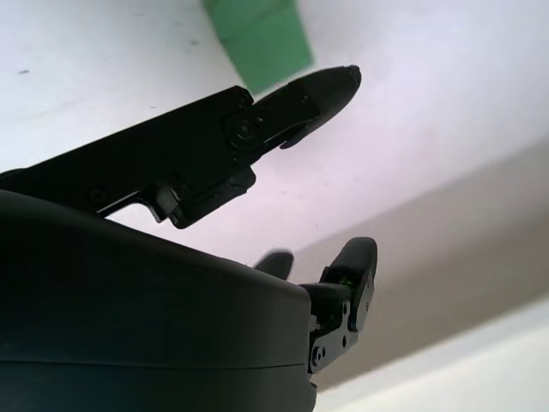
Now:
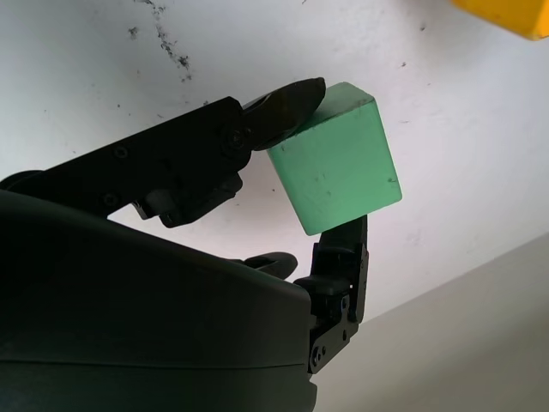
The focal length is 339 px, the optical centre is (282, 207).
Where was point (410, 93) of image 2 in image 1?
out of view
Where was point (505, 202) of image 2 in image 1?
[526, 95]
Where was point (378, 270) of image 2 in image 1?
[390, 166]
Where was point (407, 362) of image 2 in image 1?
[415, 249]
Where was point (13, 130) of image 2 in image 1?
[49, 46]
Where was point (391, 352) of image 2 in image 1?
[400, 240]
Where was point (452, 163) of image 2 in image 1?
[470, 55]
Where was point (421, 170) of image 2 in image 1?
[436, 64]
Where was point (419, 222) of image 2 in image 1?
[433, 119]
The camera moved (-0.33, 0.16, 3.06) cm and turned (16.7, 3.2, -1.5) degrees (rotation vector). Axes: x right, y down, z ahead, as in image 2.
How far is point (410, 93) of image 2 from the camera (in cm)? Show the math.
Match in image 1: out of view, so can't triangulate
Depth ≈ 26.5 cm
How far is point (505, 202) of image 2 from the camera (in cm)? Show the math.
Match in image 1: (526, 95)
Lens distortion: small
Without the rotation = (526, 95) rotated by (-16.7, -3.2, 1.5) degrees = (489, 205)
Disparity in x = 489 - 505 = -16 px
Pixels from centre = 489 - 282 = 207 px
Depth = (focal length · move right - pixels from centre · move ahead) / disparity = (339 · (-0.33) - 207 · 3.06) / (-16) = (-111.87 - 633.42) / (-16) = -745.29 / (-16) = 46.6 cm
